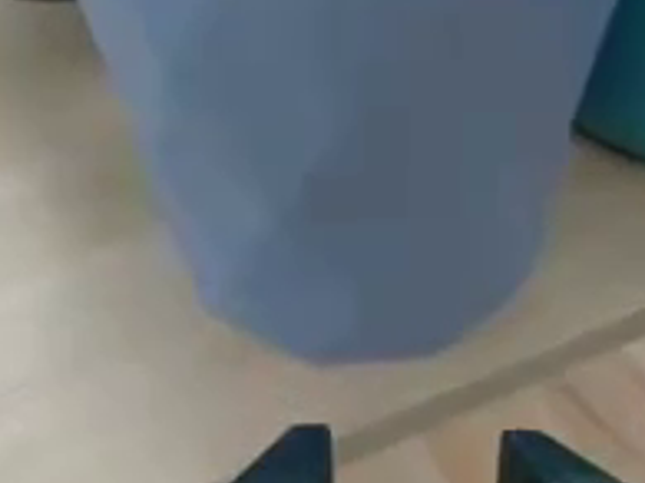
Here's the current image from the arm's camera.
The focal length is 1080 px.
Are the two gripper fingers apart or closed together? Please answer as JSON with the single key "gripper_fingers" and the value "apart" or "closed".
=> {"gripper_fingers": "apart"}
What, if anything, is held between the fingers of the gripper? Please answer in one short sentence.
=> Nothing is held between the fingers of the gripper.
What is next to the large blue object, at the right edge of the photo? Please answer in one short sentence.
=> A dark teal object, only partly in view, is next to the large blue object.
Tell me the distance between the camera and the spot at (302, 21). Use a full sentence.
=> The camera sees the spot at (302, 21) at a depth of 14 cm.
